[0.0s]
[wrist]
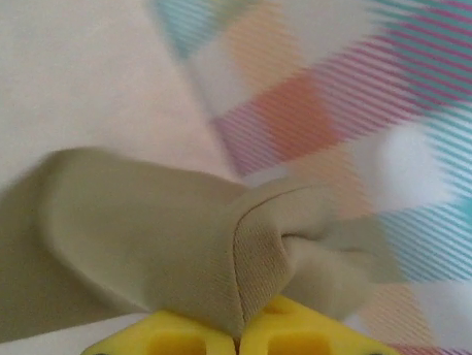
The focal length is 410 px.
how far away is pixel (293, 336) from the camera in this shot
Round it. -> 0.07 m.
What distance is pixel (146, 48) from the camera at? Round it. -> 0.50 m.
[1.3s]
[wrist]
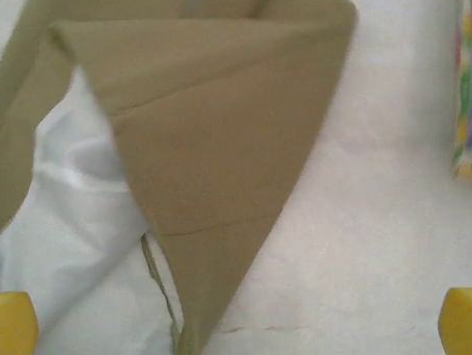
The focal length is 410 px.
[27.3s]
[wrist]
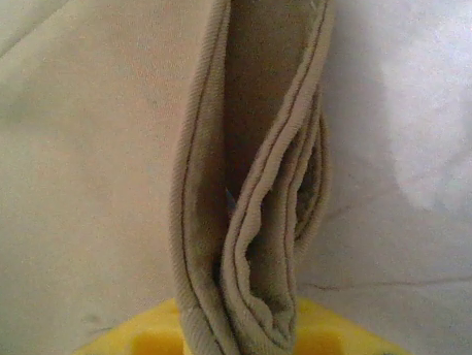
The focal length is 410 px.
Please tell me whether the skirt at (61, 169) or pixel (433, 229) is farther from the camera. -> The skirt at (61, 169).
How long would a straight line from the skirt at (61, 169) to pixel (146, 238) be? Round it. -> 0.05 m.
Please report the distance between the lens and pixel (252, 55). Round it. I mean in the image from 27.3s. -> 0.10 m.
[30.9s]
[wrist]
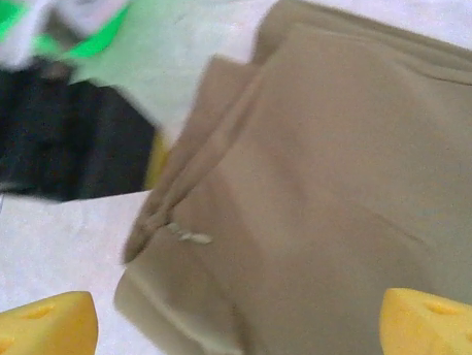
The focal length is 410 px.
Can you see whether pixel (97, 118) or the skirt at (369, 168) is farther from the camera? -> The skirt at (369, 168).
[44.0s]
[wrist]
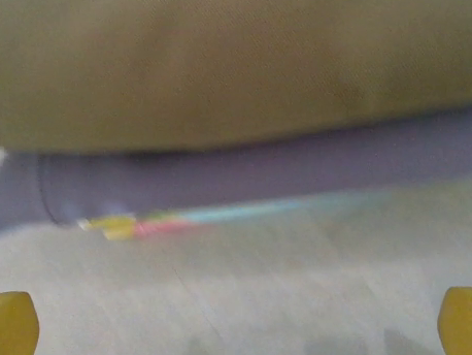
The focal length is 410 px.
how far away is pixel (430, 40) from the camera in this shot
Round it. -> 0.09 m.
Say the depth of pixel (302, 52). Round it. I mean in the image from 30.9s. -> 0.27 m.
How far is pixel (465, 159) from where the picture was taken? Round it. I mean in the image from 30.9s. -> 0.21 m.
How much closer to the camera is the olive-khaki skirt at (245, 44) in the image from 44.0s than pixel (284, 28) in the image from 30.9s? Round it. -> 0.20 m.
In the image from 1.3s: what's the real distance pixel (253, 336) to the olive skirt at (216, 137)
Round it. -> 0.12 m.
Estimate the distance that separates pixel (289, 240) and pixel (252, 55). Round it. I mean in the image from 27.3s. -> 0.05 m.
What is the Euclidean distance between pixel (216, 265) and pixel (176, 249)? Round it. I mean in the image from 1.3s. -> 0.03 m.
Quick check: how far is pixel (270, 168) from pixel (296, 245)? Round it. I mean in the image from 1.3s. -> 0.05 m.
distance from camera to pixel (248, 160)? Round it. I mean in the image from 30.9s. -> 0.28 m.
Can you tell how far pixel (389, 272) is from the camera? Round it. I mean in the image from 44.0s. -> 0.15 m.
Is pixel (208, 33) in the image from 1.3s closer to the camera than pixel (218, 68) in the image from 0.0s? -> Yep.
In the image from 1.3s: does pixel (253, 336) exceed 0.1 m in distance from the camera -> Yep.
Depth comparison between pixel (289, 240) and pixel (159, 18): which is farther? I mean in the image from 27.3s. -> Pixel (159, 18).
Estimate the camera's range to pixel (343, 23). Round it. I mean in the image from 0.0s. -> 0.38 m.
